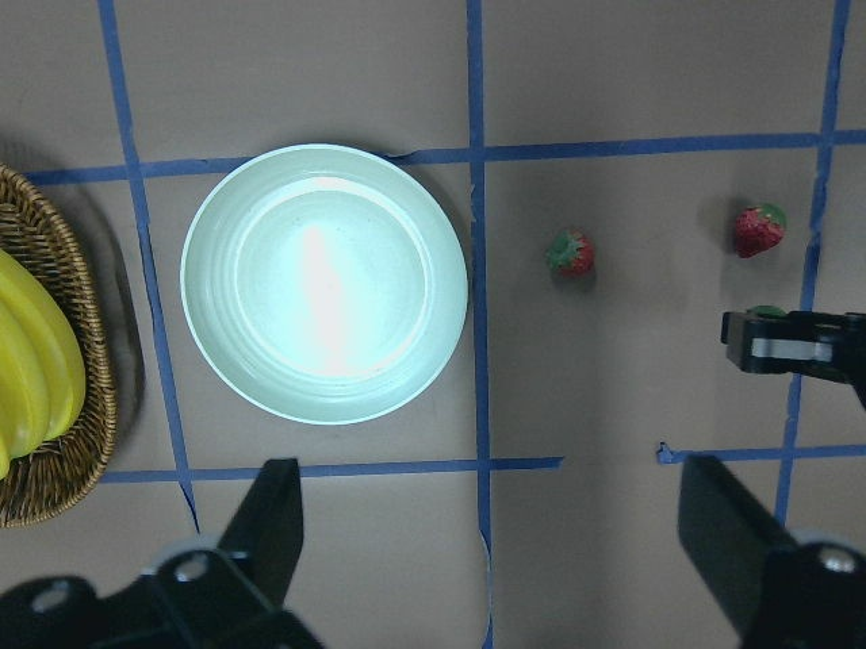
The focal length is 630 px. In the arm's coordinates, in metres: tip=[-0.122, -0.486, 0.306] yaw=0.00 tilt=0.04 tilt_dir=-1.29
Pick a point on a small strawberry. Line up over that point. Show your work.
Small strawberry: pixel (759, 229)
Spot straight below the gripper: (464, 277)
Gap right in the image: about 0.197 m
Gap up in the image: about 0.030 m
Image right, in the arm's axes = (cos(yaw), sin(yaw)) = (cos(0.00), sin(0.00)) = (1.000, 0.000)
Image up, in the arm's axes = (-sin(yaw), cos(yaw)) = (0.000, 1.000)
Move = gap right * image right + gap up * image up = 0.197 * (1.000, 0.000) + 0.030 * (0.000, 1.000) = (0.197, 0.030) m
Target = tip + move = (-0.122, -0.486) + (0.197, 0.030) = (0.075, -0.456) m
Distance to move = sqrt(0.197^2 + 0.030^2) = 0.199 m
Lined up already (within 0.02 m)? 0.199 >= 0.02, so no
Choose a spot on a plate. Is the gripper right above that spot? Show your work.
Plate: pixel (322, 267)
Spot straight below the gripper: (464, 277)
Gap right in the image: about -0.100 m
Gap up in the image: about 0.007 m
Image right, in the arm's axes = (cos(yaw), sin(yaw)) = (cos(0.00), sin(0.00)) = (1.000, 0.000)
Image up, in the arm's axes = (-sin(yaw), cos(yaw)) = (0.000, 1.000)
Move = gap right * image right + gap up * image up = -0.100 * (1.000, 0.000) + 0.007 * (0.000, 1.000) = (-0.100, 0.007) m
Target = tip + move = (-0.122, -0.486) + (-0.100, 0.007) = (-0.222, -0.479) m
Distance to move = sqrt((-0.100)^2 + 0.007^2) = 0.100 m
Lined up (within 0.02 m)? 0.100 >= 0.02, so no
